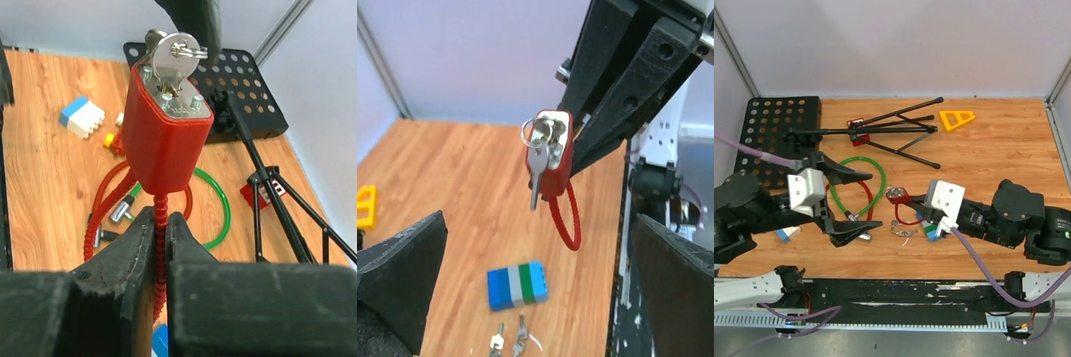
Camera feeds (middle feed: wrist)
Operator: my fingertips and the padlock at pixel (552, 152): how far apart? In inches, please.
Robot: approximately 1.2 in
